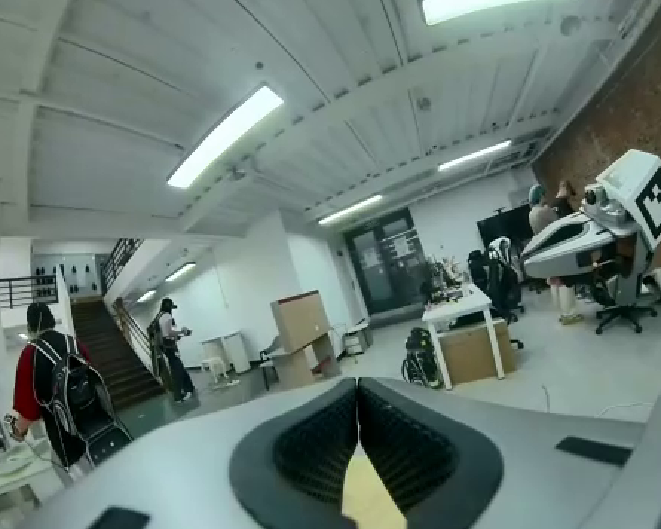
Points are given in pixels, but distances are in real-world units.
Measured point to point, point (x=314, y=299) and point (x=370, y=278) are 2.3 meters apart.
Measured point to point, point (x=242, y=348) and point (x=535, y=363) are 4.3 meters apart.
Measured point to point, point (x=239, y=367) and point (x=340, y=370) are 1.9 meters apart.
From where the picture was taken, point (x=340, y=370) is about 3.2 meters away.
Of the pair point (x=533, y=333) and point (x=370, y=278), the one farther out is point (x=370, y=278).
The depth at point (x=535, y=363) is 1.5 meters.
